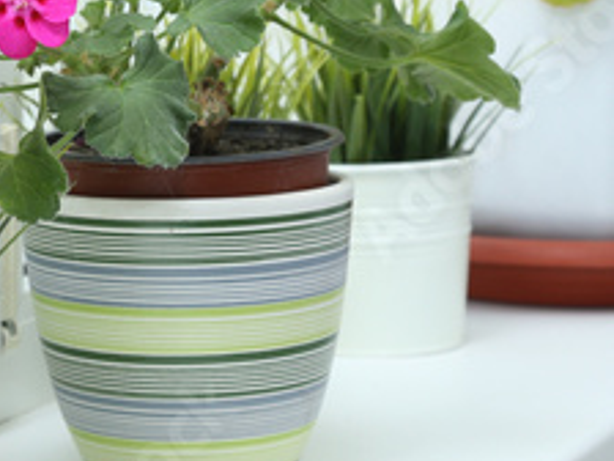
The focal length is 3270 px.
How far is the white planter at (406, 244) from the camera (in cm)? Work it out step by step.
Opposite edges: (407, 162), (407, 357)
True size ≈ 10.5 cm
Apparent size = 357 - 162 = 195 px
Distance = focal length * true size / apparent size = 3270 * 10.5 / 195 = 176.1 cm
